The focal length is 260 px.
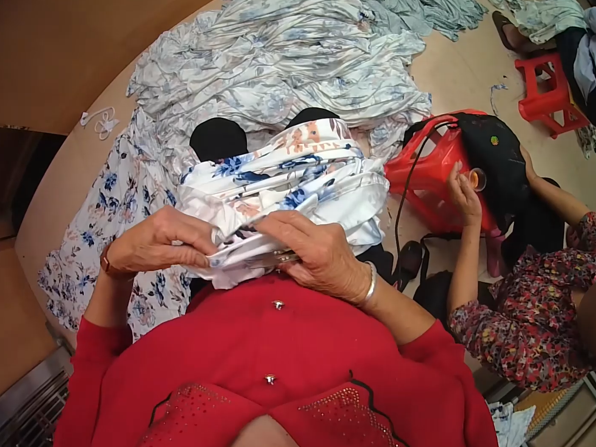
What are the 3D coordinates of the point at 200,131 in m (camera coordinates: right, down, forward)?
(-0.175, -0.166, 0.425)

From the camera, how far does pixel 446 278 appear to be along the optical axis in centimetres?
54.1

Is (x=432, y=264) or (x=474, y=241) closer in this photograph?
(x=474, y=241)

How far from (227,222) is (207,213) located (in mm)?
46

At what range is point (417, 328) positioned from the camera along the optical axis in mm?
294

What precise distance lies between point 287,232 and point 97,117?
1.071 m

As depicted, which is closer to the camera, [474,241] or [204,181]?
[204,181]

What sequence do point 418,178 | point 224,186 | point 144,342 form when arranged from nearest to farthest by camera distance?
point 144,342 → point 224,186 → point 418,178

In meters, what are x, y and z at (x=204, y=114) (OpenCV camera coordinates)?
(-0.260, -0.303, 0.647)

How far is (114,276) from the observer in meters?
0.219

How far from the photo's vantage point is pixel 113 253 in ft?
0.699

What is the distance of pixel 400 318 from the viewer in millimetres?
291

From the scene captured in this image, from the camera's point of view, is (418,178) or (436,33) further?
(436,33)

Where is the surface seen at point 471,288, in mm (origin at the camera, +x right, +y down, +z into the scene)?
(368, 134, 449)

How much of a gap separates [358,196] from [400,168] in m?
0.433

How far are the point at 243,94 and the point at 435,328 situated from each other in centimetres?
68.5

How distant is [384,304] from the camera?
0.948 feet

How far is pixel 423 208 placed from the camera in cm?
72.8

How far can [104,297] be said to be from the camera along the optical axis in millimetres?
221

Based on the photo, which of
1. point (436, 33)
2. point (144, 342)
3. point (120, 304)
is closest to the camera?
point (144, 342)

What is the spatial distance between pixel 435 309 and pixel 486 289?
0.188 meters

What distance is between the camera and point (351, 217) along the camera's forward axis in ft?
1.158

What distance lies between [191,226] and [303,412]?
186 mm
